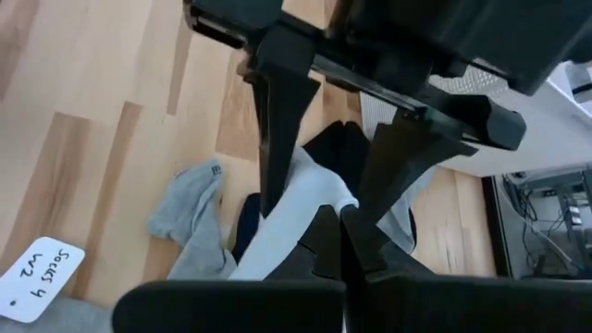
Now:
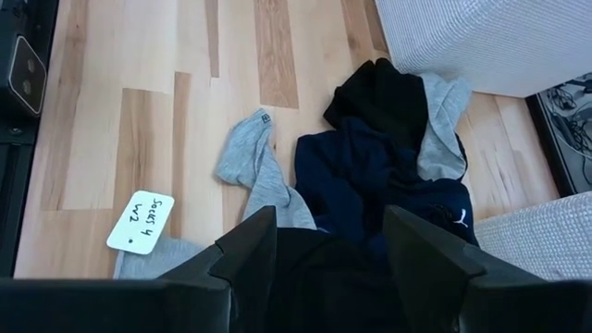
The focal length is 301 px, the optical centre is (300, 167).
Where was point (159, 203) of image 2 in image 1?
[65, 255]
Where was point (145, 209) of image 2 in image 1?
[45, 262]
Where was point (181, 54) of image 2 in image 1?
[137, 82]
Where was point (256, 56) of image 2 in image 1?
[222, 98]
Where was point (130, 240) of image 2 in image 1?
[13, 302]
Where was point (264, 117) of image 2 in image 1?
[214, 168]
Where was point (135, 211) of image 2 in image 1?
[31, 263]
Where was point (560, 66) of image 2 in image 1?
[514, 159]
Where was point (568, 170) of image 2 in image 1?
[508, 254]
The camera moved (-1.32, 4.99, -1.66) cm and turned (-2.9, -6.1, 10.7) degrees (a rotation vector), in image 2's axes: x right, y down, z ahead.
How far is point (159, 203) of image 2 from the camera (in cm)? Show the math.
Same point in image 1: (65, 255)
Lens distortion: small
With the camera's turn undone = (65, 255) rotated by (2.9, 6.1, -10.7) degrees = (133, 269)
Disparity in y = 269 - 203 = 66 px
Pixels from centre = 269 - 167 = 102 px
Depth = (focal length · move down - pixels from centre · move ahead) / disparity = (301 · 4.99 - 102 · (-1.66)) / 66 = (1501.99 - (-169.32)) / 66 = 1671.31 / 66 = 25.3 cm
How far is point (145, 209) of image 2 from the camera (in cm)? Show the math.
Same point in image 1: (45, 262)
Lens distortion: small
With the camera's turn undone = (45, 262) rotated by (2.9, 6.1, -10.7) degrees = (117, 278)
Disparity in y = 278 - 209 = 69 px
Pixels from centre = 278 - 167 = 111 px
Depth = (focal length · move down - pixels from centre · move ahead) / disparity = (301 · 4.99 - 111 · (-1.66)) / 69 = (1501.99 - (-184.26)) / 69 = 1686.25 / 69 = 24.4 cm
